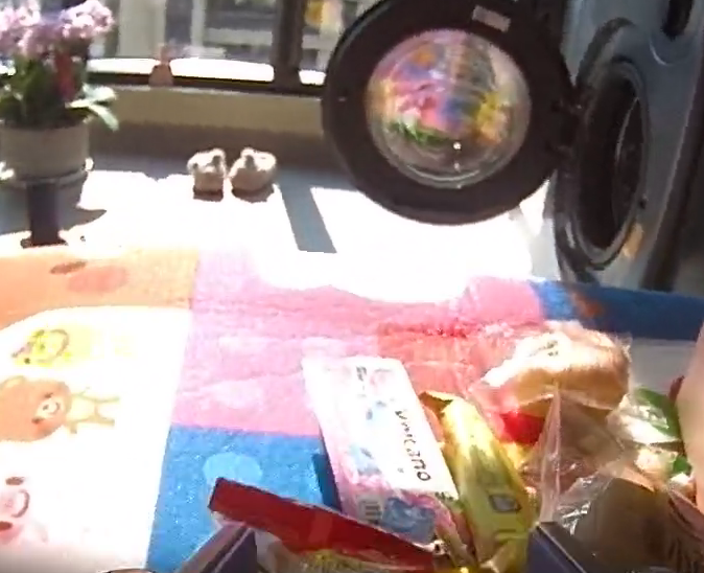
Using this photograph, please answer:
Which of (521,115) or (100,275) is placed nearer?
(100,275)

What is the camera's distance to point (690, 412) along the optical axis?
0.34m

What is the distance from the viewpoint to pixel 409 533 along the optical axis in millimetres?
258

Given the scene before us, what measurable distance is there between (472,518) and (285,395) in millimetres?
127

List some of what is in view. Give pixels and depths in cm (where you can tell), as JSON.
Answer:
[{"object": "yellow packet", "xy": [487, 485], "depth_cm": 26.8}, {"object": "washing machine", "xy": [633, 161]}, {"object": "red packet", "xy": [320, 522]}, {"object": "pink-and-white packet", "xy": [382, 438], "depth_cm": 30.5}]

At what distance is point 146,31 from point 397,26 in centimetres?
121.9

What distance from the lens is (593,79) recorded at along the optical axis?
1421mm

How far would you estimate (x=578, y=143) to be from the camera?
1.50 metres

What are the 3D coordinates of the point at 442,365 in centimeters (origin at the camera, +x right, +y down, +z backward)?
(4.6, 4.0, -39.7)

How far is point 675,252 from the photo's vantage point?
3.486ft

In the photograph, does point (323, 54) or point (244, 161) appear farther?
point (323, 54)

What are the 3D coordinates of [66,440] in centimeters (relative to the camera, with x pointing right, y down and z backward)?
(-12.1, 6.3, -31.0)

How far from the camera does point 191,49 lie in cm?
241.0

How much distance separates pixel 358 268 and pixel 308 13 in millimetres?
2028

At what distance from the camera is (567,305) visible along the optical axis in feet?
1.51

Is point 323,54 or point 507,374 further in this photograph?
point 323,54

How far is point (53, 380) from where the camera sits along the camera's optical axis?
347 mm

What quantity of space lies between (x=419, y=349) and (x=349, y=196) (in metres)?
1.75
